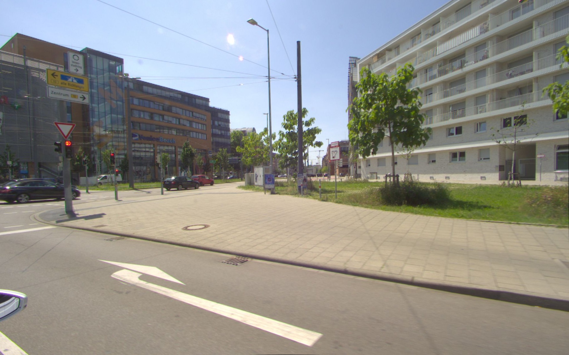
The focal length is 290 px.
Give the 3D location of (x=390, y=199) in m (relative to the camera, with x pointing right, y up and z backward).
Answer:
(4.22, -0.63, -11.60)

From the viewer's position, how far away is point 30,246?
678 centimetres

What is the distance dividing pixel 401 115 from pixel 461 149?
28605 millimetres

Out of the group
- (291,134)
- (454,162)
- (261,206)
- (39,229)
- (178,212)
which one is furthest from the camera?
(454,162)

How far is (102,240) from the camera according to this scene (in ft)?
24.2

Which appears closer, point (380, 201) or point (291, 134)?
point (380, 201)

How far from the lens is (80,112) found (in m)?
66.7

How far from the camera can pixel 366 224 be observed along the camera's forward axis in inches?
317

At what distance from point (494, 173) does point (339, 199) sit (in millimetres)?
27827

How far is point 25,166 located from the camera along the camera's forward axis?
5470cm

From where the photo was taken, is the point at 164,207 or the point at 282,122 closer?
the point at 164,207

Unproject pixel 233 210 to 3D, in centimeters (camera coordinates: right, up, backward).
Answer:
(-202, -103, -1142)

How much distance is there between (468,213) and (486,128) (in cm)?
2896

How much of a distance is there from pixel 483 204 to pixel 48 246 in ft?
45.9

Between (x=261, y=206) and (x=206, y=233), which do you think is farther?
(x=261, y=206)

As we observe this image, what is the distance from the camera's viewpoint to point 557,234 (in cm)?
627

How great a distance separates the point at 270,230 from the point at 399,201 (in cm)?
617

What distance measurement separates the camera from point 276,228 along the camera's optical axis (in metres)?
7.86

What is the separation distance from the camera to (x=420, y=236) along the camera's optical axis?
649 cm

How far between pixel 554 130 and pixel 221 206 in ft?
101

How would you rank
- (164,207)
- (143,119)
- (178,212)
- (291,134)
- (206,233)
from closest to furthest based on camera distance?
(206,233) → (178,212) → (164,207) → (291,134) → (143,119)

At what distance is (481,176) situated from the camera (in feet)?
109

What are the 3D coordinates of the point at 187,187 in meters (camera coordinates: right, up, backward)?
(-10.51, -0.43, -31.51)
